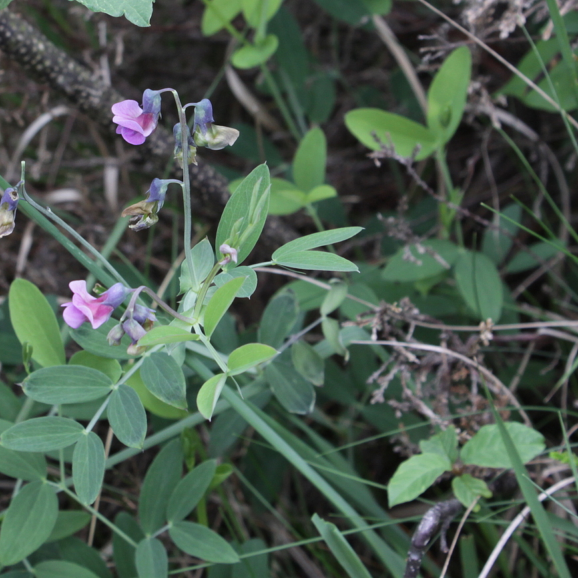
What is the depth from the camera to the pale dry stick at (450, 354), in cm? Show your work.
Edge pixels: (354, 340), (531, 424)
Real span across the view ~ 5.2 cm
Apparent span = sqrt((531 - 354)**2 + (424 - 340)**2) = 196 px
Focal length ~ 2230 px
Distance from the camera = focal length * real span / apparent span = 2230 * 5.2 / 196 = 59.2 cm
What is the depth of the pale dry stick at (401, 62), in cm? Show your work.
Edge pixels: (373, 14), (426, 106)
Real span across the view ~ 3.3 cm
Apparent span = sqrt((426 - 373)**2 + (106 - 14)**2) = 106 px
Distance from the camera = focal length * real span / apparent span = 2230 * 3.3 / 106 = 69.4 cm
